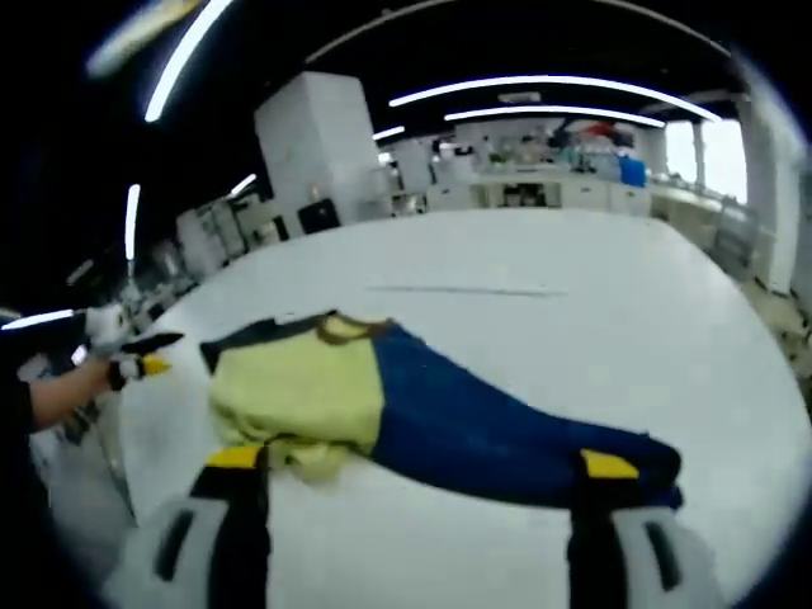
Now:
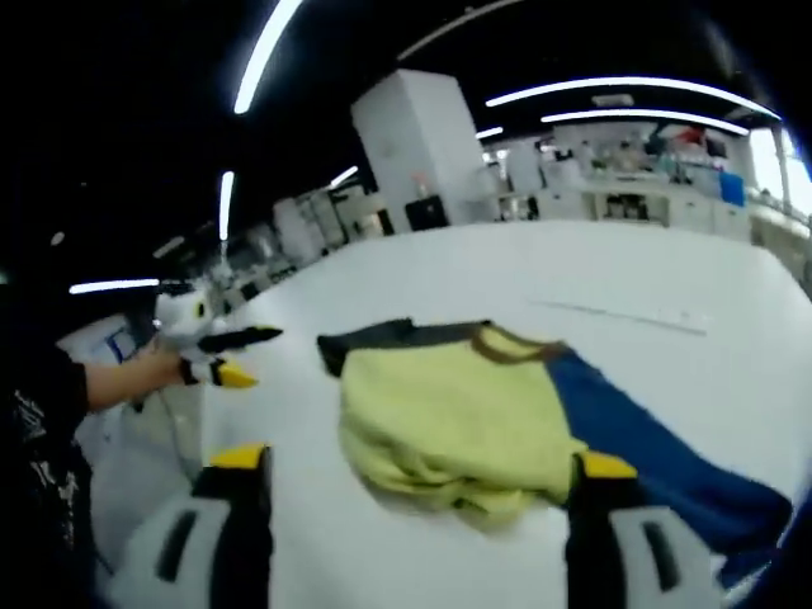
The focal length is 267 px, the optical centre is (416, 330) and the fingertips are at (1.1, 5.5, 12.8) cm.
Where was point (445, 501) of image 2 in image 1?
[280, 460]
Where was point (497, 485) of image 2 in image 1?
[310, 438]
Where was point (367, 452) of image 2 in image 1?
[221, 425]
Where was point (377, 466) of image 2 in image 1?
[226, 434]
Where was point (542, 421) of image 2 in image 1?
[360, 388]
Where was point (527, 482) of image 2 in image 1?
[333, 436]
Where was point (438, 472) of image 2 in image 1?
[262, 431]
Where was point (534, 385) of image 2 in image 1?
[360, 358]
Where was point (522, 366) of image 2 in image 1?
[352, 344]
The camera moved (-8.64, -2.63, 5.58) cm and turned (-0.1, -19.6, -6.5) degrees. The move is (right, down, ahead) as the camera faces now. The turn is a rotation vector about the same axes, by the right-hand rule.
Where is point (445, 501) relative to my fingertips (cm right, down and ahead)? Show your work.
Match in image 1: (280, 460)
Lens distortion: too large to triangulate
Depth ≈ 17.9 cm
Right of the camera ≈ 2.3 cm
Down from the camera ≈ 13.5 cm
From the fingertips = (right, down, depth) - fingertips = (2.3, 13.5, 17.9) - (1.1, 5.5, 12.8) = (1.2, 8.0, 5.1) cm
Between the fingers? no
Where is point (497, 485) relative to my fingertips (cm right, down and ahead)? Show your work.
Match in image 1: (310, 438)
Lens distortion: too large to triangulate
Depth ≈ 15.9 cm
Right of the camera ≈ 5.7 cm
Down from the camera ≈ 10.9 cm
From the fingertips = (right, down, depth) - fingertips = (5.7, 10.9, 15.9) - (1.1, 5.5, 12.8) = (4.6, 5.4, 3.1) cm
Between the fingers? no
